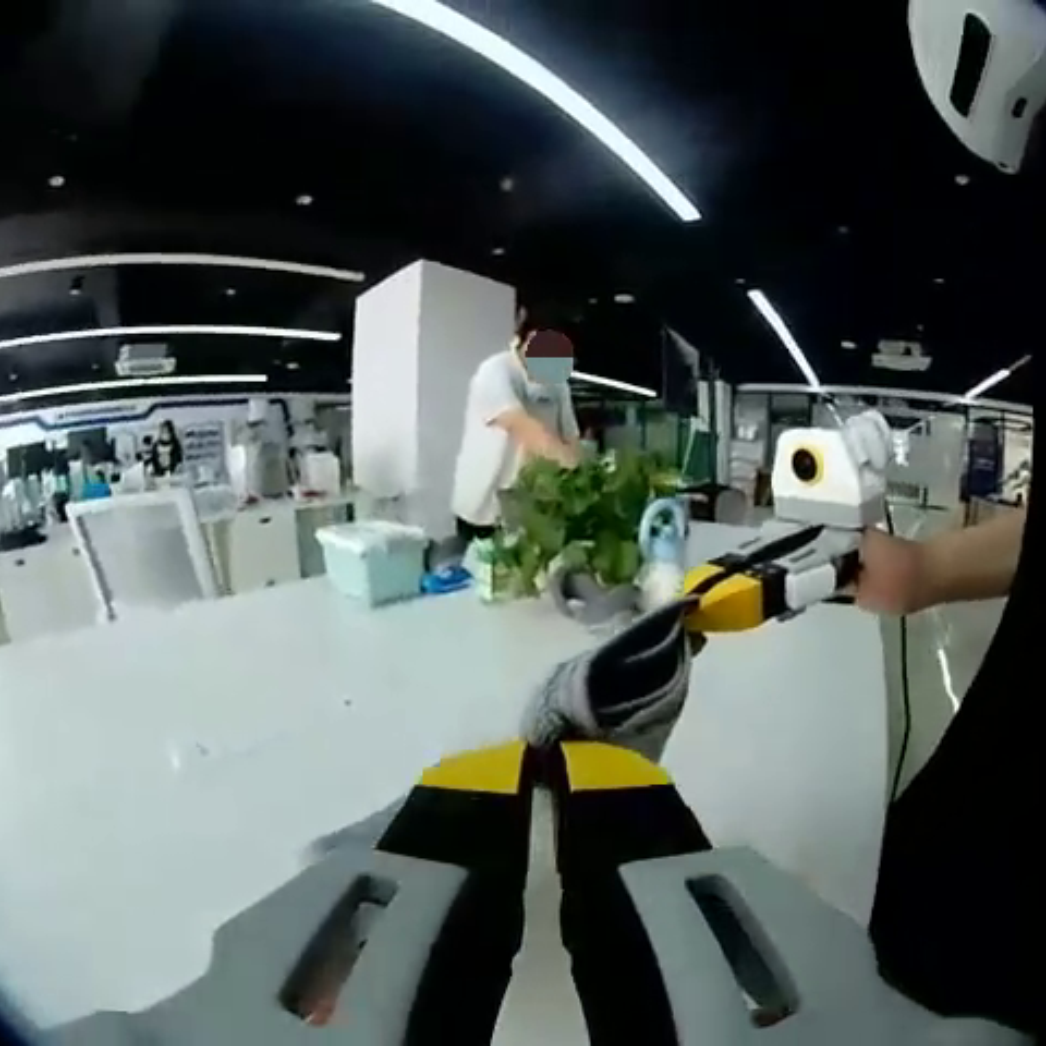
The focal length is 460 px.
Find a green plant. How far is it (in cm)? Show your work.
Position in the image: (576, 517)
Edge pixels: (579, 467), (590, 571)
Size in the image = √((590 - 579)² + (571 - 467)²) = 105 px
Actual size ≈ 19.0 cm
Distance from the camera = focal length · actual size / size in the image = 460 · 19.0 / 105 = 83.2 cm
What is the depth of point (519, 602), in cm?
90.3
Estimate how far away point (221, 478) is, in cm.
479.6
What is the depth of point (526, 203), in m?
2.60
